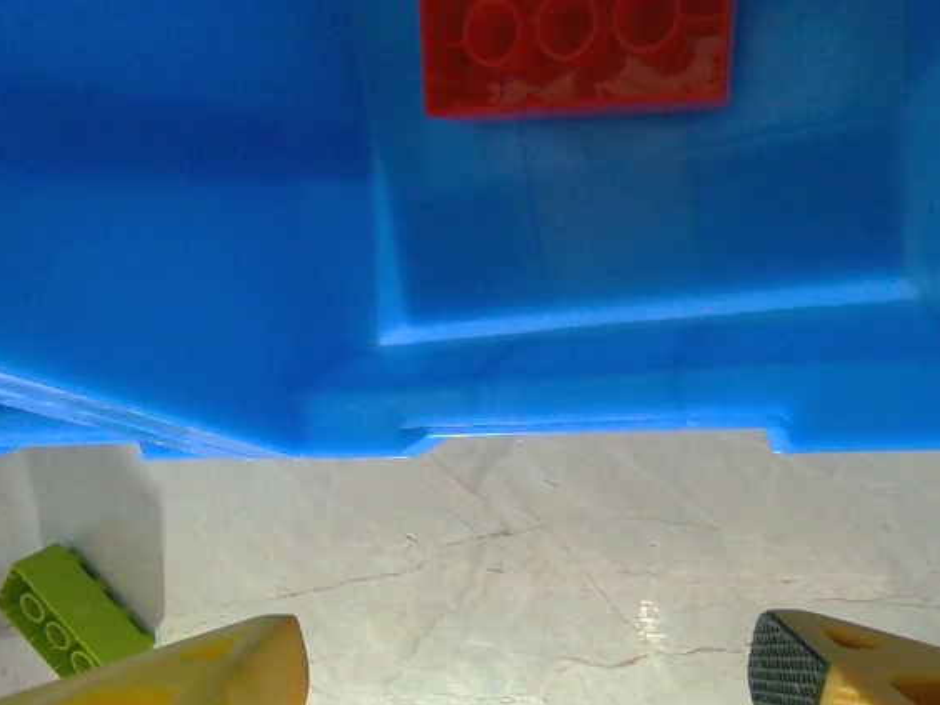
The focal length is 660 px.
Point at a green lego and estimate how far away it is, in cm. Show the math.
Position in the image: (67, 609)
Edge pixels: (35, 650), (106, 585)
Apparent size = √((106 - 35)² + (650 - 585)²) = 96 px
Physical size ≈ 3.9 cm
Distance from the camera = focal length × physical size / apparent size = 660 × 3.9 / 96 = 26.8 cm
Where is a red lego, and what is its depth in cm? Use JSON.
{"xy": [574, 50], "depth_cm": 14.0}
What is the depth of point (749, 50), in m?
0.139
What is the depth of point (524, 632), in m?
0.209
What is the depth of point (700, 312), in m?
0.155
